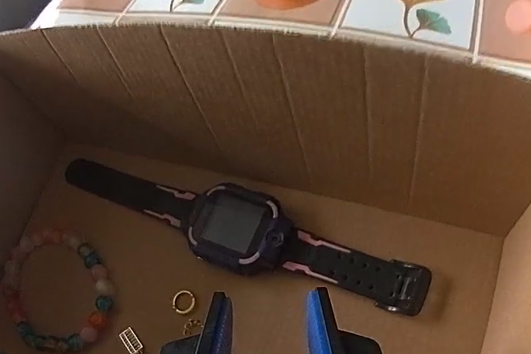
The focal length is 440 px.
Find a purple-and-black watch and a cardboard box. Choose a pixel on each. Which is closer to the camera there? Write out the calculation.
Purple-and-black watch: pixel (234, 228), depth ≈ 21.6 cm
Cardboard box: pixel (430, 158), depth ≈ 16.3 cm
Depths: 16.3 < 21.6
Closer to the camera: cardboard box
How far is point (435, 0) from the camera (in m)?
0.278
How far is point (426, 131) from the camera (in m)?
0.148
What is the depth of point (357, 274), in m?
0.202
